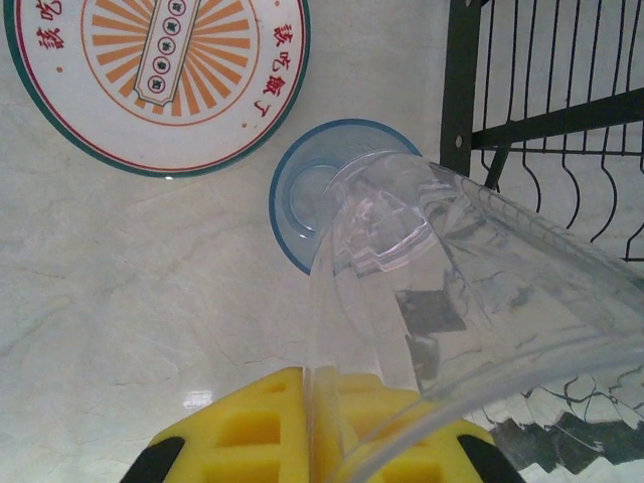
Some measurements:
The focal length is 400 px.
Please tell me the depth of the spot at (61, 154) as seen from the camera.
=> 308 millimetres
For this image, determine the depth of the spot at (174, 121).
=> 293 millimetres
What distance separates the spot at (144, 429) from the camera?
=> 345 millimetres
